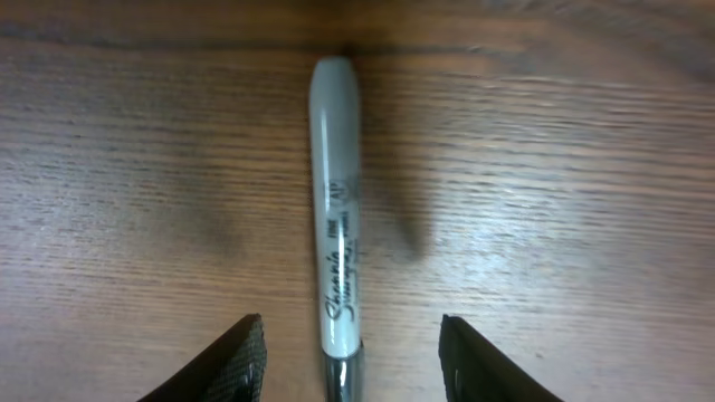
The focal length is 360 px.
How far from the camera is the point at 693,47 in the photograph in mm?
78

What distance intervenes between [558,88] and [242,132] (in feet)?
0.246

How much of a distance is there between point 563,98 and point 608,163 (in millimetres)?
23

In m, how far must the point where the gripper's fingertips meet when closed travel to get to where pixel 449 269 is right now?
0.035

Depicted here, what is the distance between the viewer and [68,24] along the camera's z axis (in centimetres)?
7.8

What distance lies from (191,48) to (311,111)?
0.030m

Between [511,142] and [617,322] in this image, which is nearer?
[511,142]

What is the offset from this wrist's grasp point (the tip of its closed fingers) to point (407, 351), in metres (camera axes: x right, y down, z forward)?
(0.019, 0.019, 0.034)

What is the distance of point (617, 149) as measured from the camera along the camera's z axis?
8.9 centimetres

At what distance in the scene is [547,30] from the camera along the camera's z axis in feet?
0.252

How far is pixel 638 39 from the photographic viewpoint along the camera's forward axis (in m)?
0.077

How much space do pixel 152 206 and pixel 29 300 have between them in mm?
65

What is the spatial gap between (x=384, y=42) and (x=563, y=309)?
0.329ft

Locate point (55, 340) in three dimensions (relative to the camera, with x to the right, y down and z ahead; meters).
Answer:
(-0.109, 0.051, 0.131)

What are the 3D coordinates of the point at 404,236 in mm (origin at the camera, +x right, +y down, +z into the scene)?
(15, 10, 104)

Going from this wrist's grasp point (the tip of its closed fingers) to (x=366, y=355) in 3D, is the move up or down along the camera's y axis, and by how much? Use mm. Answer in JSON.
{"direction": "down", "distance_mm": 21}

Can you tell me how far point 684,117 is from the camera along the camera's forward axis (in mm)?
85

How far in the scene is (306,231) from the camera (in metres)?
0.104

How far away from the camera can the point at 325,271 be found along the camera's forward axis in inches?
3.76

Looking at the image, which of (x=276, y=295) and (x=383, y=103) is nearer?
(x=383, y=103)

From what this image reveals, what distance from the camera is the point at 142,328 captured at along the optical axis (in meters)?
0.127

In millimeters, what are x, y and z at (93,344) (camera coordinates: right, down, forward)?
(-96, 53, 132)

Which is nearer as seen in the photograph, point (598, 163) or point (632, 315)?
point (598, 163)

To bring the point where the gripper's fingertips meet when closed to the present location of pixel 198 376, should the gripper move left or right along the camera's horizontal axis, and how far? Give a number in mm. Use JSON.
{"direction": "left", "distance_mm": 27}

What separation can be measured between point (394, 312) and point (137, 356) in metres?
0.098

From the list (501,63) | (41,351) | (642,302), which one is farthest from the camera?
(41,351)

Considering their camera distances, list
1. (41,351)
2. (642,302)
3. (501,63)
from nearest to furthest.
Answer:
(501,63) → (642,302) → (41,351)
